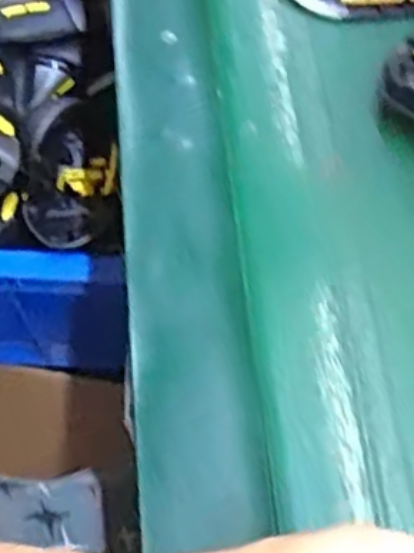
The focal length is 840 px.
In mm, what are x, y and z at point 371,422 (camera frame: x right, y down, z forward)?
(66, 57, 343)

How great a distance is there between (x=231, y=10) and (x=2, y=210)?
9.26 inches

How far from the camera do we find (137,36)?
42.3cm

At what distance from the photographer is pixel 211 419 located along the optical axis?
0.34m

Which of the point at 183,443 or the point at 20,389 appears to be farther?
the point at 20,389

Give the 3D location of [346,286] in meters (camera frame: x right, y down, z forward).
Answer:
(0.061, 0.004, 0.372)

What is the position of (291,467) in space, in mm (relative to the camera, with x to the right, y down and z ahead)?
(32, 72, 330)

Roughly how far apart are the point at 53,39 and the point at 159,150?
27.4cm

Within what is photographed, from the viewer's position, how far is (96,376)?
714 mm

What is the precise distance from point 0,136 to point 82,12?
140 mm

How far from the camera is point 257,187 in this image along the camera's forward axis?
0.39m

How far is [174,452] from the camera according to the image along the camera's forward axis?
33.5 centimetres

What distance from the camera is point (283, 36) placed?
432mm

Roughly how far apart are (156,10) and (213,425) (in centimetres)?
21.9

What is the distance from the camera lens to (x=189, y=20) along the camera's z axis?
43.0cm

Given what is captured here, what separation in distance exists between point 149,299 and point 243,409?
0.198ft

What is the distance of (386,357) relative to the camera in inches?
14.06

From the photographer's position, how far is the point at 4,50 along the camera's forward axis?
0.61 metres

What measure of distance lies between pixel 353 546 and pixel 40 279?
1.140 ft
